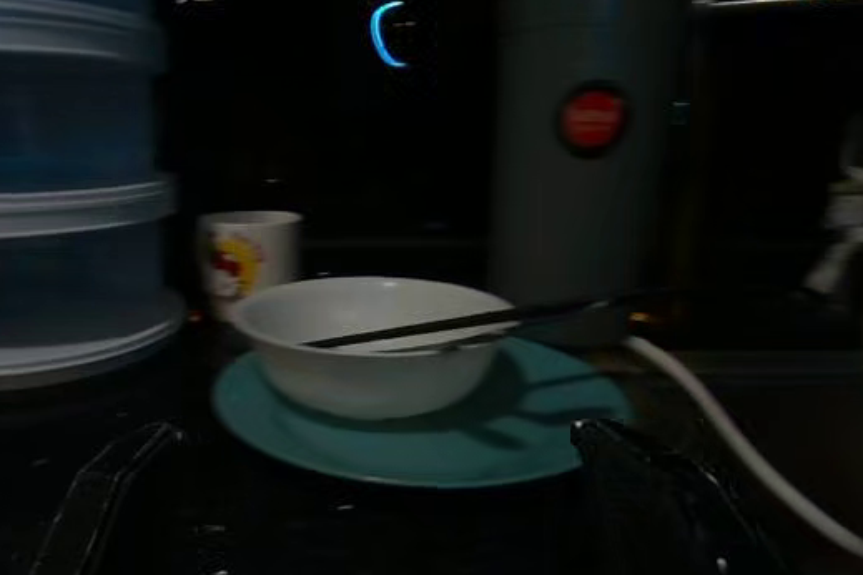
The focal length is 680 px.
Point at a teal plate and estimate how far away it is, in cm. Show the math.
Location: (506, 434)
Opposite edges: (228, 427), (630, 406)
Size in pixels = √((630 - 228)² + (427 - 406)²) = 403 px
Real size ≈ 20.5 cm
Depth = focal length · real size / size in pixels = 680 · 20.5 / 403 = 34.6 cm
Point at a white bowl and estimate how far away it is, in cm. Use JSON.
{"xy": [358, 381], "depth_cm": 32.4}
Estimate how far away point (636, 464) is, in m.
0.090
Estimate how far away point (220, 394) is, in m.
0.355
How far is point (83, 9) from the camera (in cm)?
38.7
